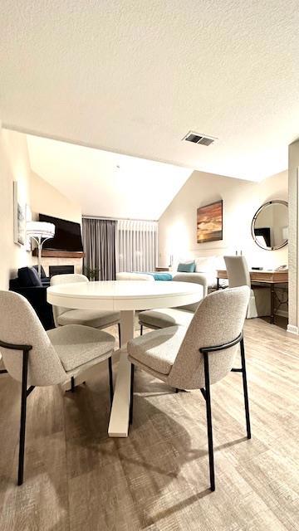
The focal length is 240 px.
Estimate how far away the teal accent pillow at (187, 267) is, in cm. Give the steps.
Edge pixels: (177, 269), (196, 266)
Actual span ≈ 43.6 cm
Span in the image = √((196 − 177)² + (269 − 266)²) = 19 px
Distance = focal length × actual span ÷ span in the image = 240 × 43.6 ÷ 19 = 550.7 cm
